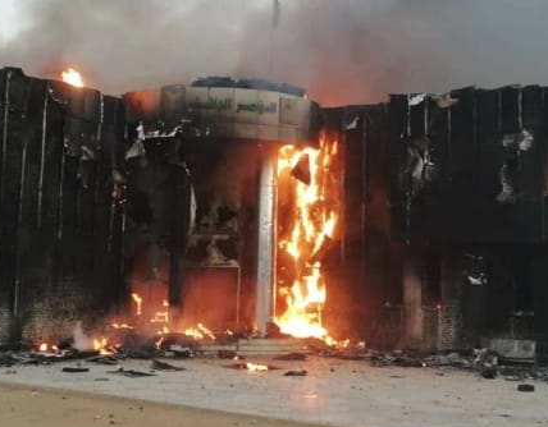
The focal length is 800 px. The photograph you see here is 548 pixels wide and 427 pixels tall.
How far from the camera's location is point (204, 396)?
615 inches

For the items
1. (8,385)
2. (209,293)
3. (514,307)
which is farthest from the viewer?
(209,293)

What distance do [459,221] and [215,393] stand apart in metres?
9.24

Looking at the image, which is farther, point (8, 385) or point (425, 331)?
point (425, 331)

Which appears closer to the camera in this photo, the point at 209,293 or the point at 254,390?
the point at 254,390

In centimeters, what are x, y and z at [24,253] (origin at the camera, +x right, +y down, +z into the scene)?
(-665, 107, 2156)

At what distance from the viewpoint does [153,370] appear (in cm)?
1975

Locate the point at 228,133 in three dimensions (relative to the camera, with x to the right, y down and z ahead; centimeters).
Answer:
(-134, -236, 2352)

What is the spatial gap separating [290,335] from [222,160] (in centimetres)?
589

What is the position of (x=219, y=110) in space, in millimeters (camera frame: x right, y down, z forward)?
(-1604, -3040, 23523)

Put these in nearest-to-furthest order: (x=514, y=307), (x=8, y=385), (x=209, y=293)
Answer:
(x=8, y=385) < (x=514, y=307) < (x=209, y=293)

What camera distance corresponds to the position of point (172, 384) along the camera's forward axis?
56.9 ft

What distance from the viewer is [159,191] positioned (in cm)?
2474

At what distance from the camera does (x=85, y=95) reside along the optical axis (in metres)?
23.2

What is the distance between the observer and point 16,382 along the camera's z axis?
664 inches

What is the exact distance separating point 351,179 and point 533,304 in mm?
6266

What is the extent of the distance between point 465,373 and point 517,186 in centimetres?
525

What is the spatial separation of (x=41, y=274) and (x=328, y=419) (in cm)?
1138

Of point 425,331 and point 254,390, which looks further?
point 425,331

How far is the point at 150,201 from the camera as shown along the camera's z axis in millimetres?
24635

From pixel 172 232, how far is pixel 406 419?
12646 millimetres

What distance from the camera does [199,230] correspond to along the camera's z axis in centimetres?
2500

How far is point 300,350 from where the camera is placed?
920 inches
